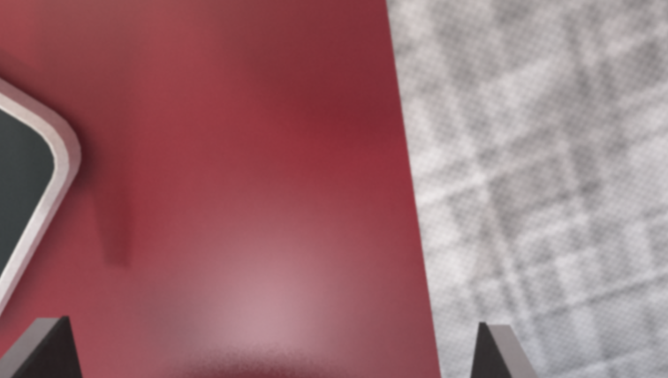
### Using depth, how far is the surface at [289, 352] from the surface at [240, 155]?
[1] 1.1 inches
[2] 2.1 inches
2

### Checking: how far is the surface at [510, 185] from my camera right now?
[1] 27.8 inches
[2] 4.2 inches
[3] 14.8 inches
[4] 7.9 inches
2

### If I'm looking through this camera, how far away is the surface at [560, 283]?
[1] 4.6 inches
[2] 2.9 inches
1

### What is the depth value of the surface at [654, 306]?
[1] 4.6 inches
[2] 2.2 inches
1

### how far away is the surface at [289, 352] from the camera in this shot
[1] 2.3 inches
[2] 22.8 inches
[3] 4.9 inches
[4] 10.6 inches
3

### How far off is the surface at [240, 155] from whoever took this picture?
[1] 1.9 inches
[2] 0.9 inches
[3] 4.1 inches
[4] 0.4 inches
3

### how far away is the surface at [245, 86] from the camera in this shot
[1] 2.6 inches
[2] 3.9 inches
2

